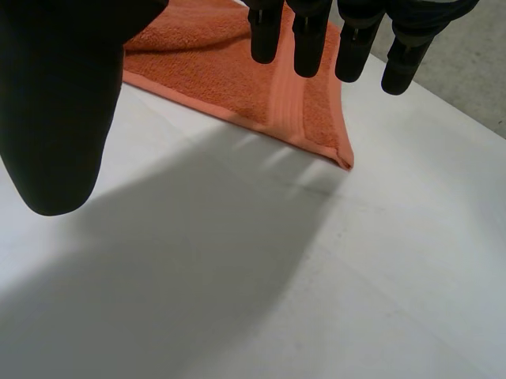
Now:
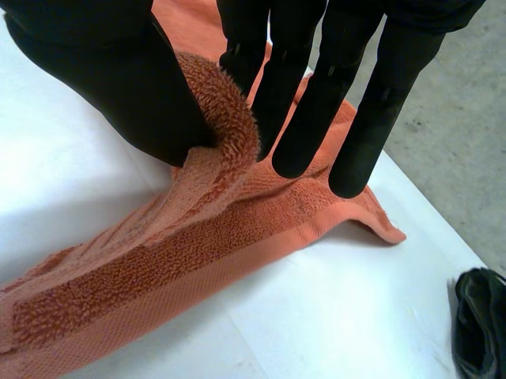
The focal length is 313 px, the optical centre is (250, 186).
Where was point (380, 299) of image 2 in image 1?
[465, 219]
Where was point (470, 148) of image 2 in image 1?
[495, 42]
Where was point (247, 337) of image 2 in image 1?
[379, 289]
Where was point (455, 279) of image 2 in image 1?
out of view
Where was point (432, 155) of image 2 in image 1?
[453, 62]
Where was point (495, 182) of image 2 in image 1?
out of view
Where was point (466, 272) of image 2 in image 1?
out of view
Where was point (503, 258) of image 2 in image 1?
out of view
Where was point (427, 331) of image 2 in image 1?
out of view
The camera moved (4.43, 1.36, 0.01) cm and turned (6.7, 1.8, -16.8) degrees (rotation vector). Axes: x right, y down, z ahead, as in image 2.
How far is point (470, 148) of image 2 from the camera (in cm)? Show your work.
Match in image 1: (495, 42)
Lens distortion: small
Without the rotation = (495, 42) rotated by (-6.7, -1.8, 16.8) degrees = (496, 156)
Shift in x = 496 - 470 = 26 px
Pixels from centre = 496 - 250 = 246 px
Depth = (focal length · move right - pixels from centre · move ahead) / shift = (313 · 4.43 - 246 · 0.01) / 26 = (1386.59 - 2.46) / 26 = 1384.13 / 26 = 53.2 cm
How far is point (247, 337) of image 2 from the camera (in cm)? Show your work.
Match in image 1: (379, 289)
Lens distortion: small
Without the rotation = (379, 289) rotated by (-6.7, -1.8, 16.8) degrees = (332, 363)
Shift in x = 332 - 247 = 85 px
Pixels from centre = 332 - 250 = 82 px
Depth = (focal length · move right - pixels from centre · move ahead) / shift = (313 · 4.43 - 82 · 0.01) / 85 = (1386.59 - 0.82) / 85 = 1385.77 / 85 = 16.3 cm
